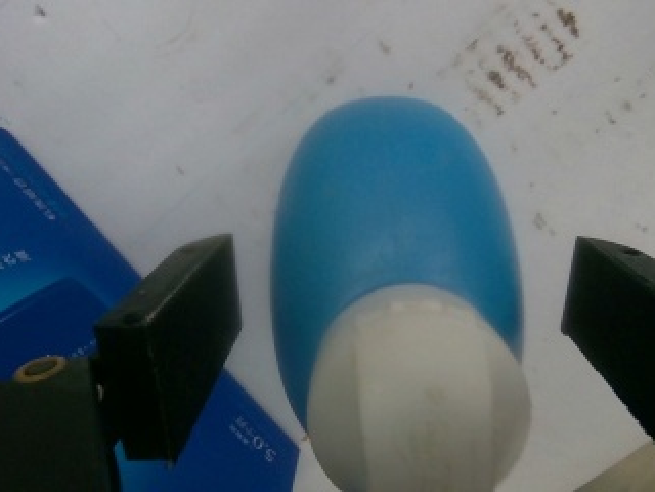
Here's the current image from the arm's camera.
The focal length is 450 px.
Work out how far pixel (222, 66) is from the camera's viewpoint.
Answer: 232 mm.
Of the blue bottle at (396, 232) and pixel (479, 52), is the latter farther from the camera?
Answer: Yes.
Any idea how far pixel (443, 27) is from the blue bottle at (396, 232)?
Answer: 185 mm.
